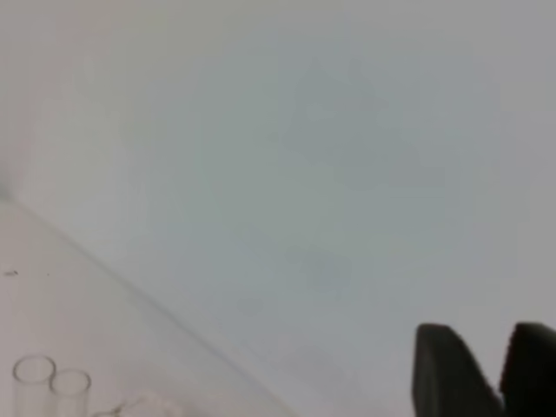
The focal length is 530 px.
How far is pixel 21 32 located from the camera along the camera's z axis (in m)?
0.64

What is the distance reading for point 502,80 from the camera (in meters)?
0.33

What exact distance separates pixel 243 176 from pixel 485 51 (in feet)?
0.74

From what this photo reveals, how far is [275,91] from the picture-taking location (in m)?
0.43

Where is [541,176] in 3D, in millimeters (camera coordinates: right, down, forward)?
(169, -29, 330)

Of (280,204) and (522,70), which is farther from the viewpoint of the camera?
(280,204)

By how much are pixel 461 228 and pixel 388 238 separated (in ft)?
0.18

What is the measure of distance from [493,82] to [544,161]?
0.191 feet

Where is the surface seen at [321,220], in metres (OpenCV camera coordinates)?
(0.043, -0.003, 0.436)

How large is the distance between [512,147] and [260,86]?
20.5 cm

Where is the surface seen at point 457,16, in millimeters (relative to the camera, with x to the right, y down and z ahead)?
(119, -131, 337)

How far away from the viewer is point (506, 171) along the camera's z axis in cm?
34.1

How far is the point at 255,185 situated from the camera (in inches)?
18.58

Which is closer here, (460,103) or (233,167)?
(460,103)

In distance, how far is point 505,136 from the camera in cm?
33.7

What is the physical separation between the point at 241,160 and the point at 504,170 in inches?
8.73

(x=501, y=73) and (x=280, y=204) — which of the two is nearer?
(x=501, y=73)

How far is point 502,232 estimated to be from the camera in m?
0.35

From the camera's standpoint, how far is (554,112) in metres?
0.32

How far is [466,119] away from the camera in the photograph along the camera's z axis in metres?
0.35

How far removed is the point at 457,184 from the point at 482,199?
0.062 ft
